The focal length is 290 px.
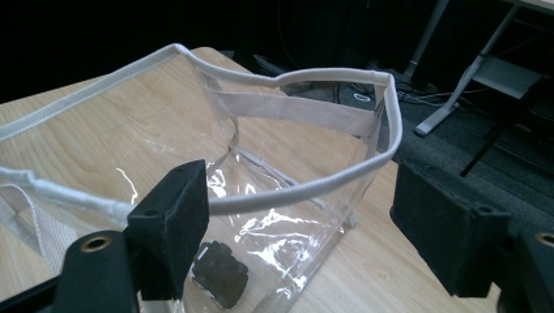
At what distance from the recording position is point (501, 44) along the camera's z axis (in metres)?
1.441

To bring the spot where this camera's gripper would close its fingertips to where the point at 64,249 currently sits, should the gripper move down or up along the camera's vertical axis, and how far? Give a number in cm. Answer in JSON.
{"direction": "down", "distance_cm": 5.4}

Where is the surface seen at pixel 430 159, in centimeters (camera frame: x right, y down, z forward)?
(75.6, 1.7, 138.9)

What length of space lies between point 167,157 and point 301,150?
194 millimetres

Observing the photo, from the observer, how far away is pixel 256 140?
1.452 feet

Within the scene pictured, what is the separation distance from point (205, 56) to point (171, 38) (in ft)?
3.298

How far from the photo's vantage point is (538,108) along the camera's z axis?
3.610 feet

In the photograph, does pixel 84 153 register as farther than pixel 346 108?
Yes

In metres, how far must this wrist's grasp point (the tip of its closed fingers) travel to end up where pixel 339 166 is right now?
0.323

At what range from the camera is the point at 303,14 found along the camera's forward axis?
4.799ft

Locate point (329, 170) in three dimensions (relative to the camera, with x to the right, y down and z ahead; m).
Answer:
(0.078, 0.020, 0.418)

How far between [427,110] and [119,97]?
1697 millimetres

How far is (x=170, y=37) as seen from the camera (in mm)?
1432

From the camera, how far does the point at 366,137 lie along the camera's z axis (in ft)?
0.865

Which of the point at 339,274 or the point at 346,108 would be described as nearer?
the point at 346,108

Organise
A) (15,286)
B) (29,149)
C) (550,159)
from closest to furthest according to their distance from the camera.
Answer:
(15,286) < (29,149) < (550,159)

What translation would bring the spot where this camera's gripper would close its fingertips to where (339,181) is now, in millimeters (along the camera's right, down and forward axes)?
(22, 6, 28)

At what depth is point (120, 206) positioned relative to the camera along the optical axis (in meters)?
0.116

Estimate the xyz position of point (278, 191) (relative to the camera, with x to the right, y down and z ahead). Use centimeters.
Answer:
(0.1, 1.6, 12.7)

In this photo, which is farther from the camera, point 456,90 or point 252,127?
point 456,90

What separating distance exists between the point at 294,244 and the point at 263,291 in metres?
0.064

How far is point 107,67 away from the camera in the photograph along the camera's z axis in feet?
4.212

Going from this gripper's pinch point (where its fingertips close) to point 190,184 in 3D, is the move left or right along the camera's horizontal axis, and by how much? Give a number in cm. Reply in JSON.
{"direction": "left", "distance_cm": 3.4}

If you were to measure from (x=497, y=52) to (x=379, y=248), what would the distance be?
1649 mm

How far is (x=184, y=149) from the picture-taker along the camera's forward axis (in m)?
0.412

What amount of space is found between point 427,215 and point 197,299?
0.854 ft

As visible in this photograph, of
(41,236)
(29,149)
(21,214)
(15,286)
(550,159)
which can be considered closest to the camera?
(41,236)
